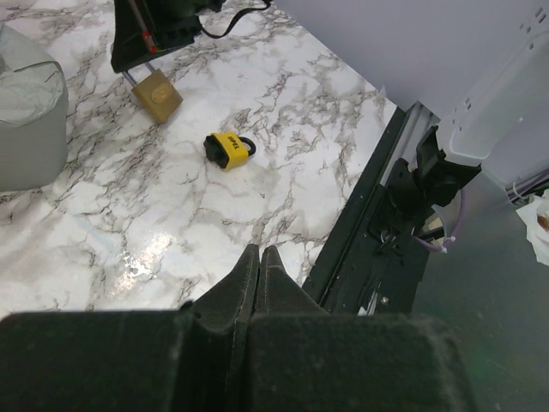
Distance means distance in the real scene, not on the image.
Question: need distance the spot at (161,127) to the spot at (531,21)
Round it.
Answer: 42 cm.

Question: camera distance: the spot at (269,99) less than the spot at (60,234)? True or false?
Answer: False.

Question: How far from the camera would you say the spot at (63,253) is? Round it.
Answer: 32 cm.

